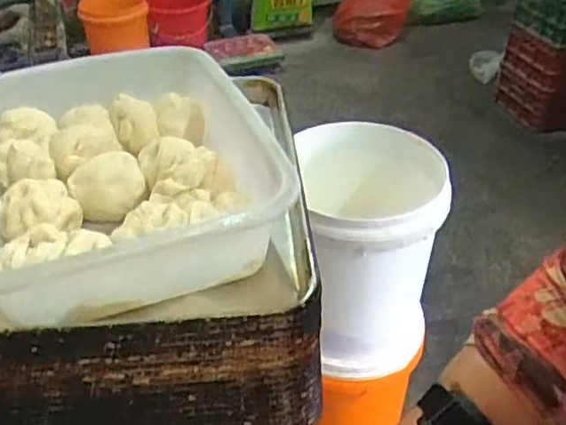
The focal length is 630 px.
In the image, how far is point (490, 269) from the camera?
80.82 inches

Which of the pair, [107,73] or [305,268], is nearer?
[305,268]

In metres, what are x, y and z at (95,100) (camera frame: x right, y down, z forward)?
(-0.209, -0.125, 0.700)

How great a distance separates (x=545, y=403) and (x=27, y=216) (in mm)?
422

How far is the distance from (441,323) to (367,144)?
846 mm

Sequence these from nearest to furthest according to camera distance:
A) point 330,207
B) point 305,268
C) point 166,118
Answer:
point 305,268 < point 166,118 < point 330,207

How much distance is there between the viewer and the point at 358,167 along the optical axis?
1.160 m

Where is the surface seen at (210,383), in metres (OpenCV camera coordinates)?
(-0.057, 0.135, 0.498)

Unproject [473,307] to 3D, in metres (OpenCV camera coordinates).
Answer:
(0.576, 0.287, 1.932)

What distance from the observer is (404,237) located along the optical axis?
1.015 metres

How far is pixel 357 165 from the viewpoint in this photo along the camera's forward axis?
1.160m

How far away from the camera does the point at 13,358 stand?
0.459 metres

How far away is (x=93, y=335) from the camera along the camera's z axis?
454mm

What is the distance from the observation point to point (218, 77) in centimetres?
63.2

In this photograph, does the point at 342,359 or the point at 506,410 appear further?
the point at 342,359

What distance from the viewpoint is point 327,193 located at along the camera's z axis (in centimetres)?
115.9

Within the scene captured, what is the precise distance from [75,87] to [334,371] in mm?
740

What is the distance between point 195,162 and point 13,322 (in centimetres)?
20.5

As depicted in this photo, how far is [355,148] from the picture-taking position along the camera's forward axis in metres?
1.166

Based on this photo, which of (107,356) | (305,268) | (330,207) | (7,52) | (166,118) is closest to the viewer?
(107,356)

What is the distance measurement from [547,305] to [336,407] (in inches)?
33.81

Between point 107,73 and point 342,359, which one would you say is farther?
point 342,359

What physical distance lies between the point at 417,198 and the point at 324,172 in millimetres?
206
